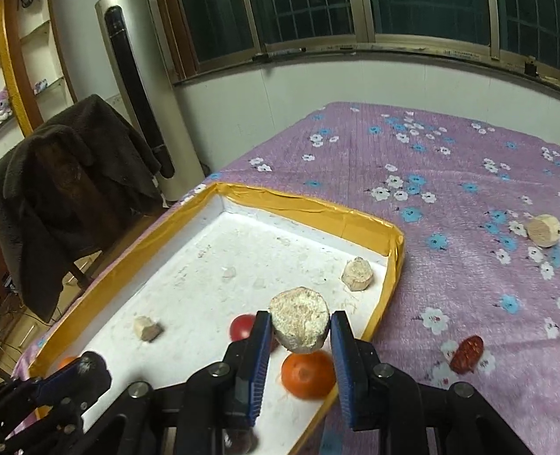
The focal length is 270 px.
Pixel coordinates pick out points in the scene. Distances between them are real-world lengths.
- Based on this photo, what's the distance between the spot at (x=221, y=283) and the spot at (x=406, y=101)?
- 115.3 cm
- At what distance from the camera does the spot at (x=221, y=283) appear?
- 23.5 cm
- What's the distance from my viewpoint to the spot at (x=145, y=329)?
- 19.0 cm
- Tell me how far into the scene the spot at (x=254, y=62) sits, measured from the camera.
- 121.7 cm
